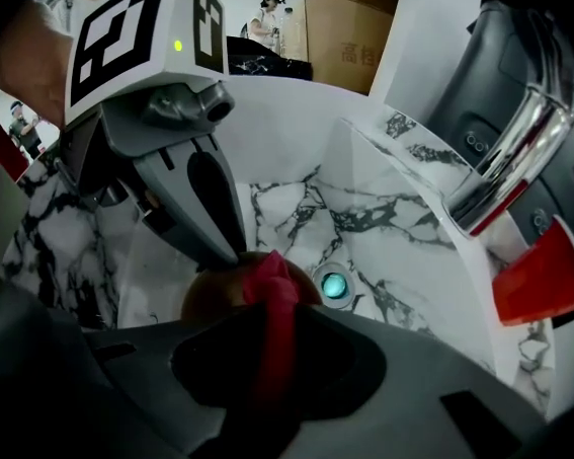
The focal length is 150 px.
From where this photo was taken, how far away is the red cloth seen at 276,290, in inches? A rough figure will do. Leave out the unit. 5
Based on this photo, what's the distance between the point at 314,124 and the red cloth seen at 276,290, in inches? A rough figure will do. Leave out the unit. 9
please estimate depth for the point at 314,124
Give it in inches. A rough figure will do. Leave out the unit. 8
Estimate depth: the point at 158,153. Give it in inches. A rough figure will do. Leave out the unit. 2
How far away does the point at 387,310 sit from the point where this was shot, in inches? A rough figure will do. Leave out the unit. 6
